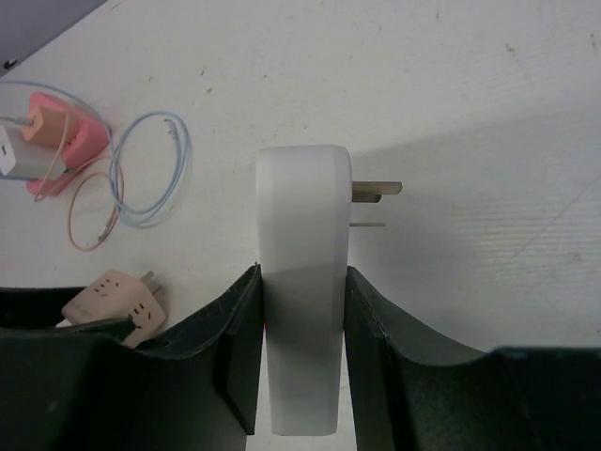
<question>What's the depth of point (271, 210) in this frame in inches? Round it.</question>
<answer>Approx. 4 inches</answer>
<question>Which object, point (549, 286) or point (313, 79), has more distance to the camera?</question>
<answer>Point (313, 79)</answer>
<question>I'd like the distance from the camera to point (377, 336). [inches] Round it.</question>
<answer>Approx. 3 inches</answer>
<question>How far is point (427, 280) from where the picture was taken in inches? Round it.</question>
<answer>Approx. 9 inches</answer>
<question>Depth reading at point (266, 188) in inches? Round it.</question>
<answer>Approx. 4 inches</answer>
<question>Length of the straight line joining point (377, 336) and point (266, 188) in inches? Round it.</question>
<answer>Approx. 2 inches</answer>
